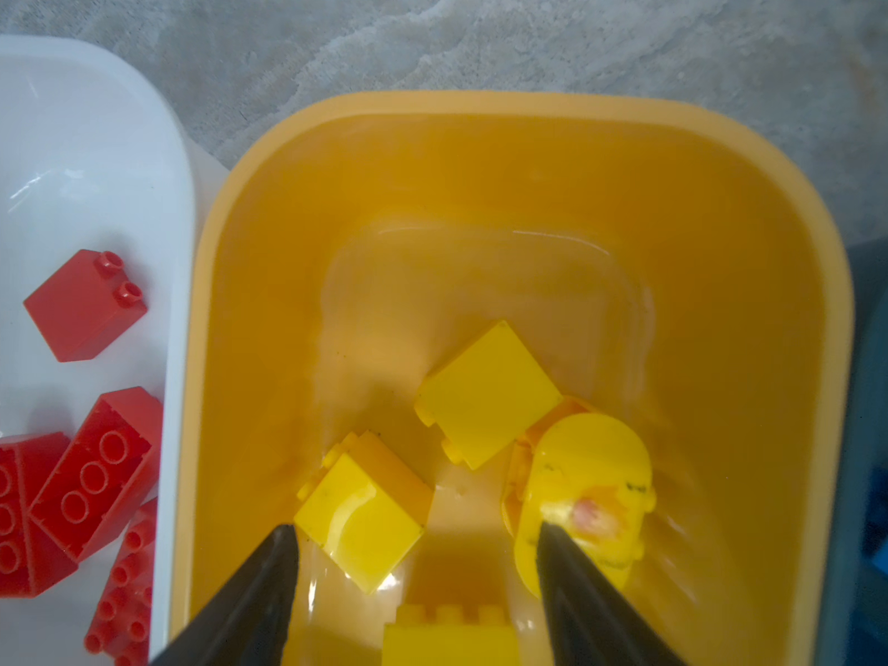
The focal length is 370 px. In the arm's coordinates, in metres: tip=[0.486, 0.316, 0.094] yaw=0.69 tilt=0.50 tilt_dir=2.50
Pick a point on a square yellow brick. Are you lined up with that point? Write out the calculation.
Square yellow brick: pixel (362, 519)
Going straight down, the gripper lands at: (435, 460)
Offset right in the image: about -0.024 m
Offset up in the image: about -0.012 m
Image right, in the arm's axes = (cos(yaw), sin(yaw)) = (cos(0.69), sin(0.69)) = (0.771, 0.637)
Image up, in the arm's axes = (-sin(yaw), cos(yaw)) = (-0.637, 0.771)
Move = offset right * image right + offset up * image up = -0.024 * (0.771, 0.637) + (-0.012) * (-0.637, 0.771) = (-0.011, -0.025) m
Goal = tip + move = (0.486, 0.316) + (-0.011, -0.025) = (0.475, 0.291) m
Length of the move = sqrt((-0.011)^2 + (-0.025)^2) = 0.027 m
Lined up (within 0.02 m)? 0.027 >= 0.02, so no
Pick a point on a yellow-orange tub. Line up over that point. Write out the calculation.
Yellow-orange tub: pixel (812, 346)
Going straight down, the gripper lands at: (435, 460)
Offset right in the image: about 0.094 m
Offset up in the image: about 0.047 m
Image right, in the arm's axes = (cos(yaw), sin(yaw)) = (cos(0.69), sin(0.69)) = (0.771, 0.637)
Image up, in the arm's axes = (-sin(yaw), cos(yaw)) = (-0.637, 0.771)
Move = offset right * image right + offset up * image up = 0.094 * (0.771, 0.637) + 0.047 * (-0.637, 0.771) = (0.043, 0.096) m
Goal = tip + move = (0.486, 0.316) + (0.043, 0.096) = (0.529, 0.412) m
Length of the move = sqrt(0.043^2 + 0.096^2) = 0.105 m
Lined up already (within 0.02 m)? 0.105 >= 0.02, so no
